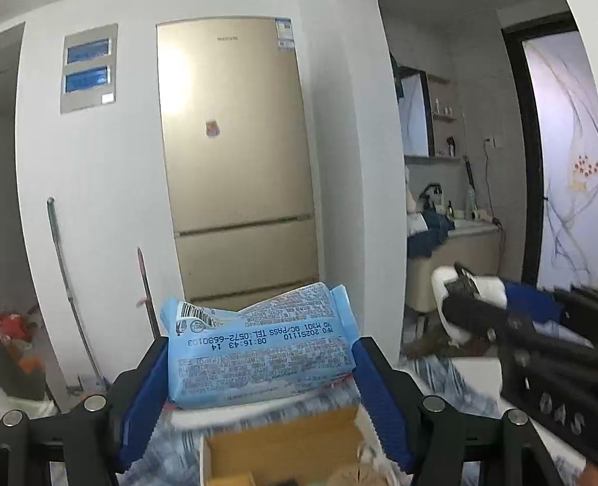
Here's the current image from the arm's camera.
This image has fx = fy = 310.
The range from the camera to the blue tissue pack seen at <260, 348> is 0.10 m.
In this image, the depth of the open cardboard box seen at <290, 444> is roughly 0.38 m.
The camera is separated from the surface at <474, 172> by 1.97 m.
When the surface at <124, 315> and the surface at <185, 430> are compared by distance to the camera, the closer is the surface at <185, 430>.
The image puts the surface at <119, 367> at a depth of 1.48 m.
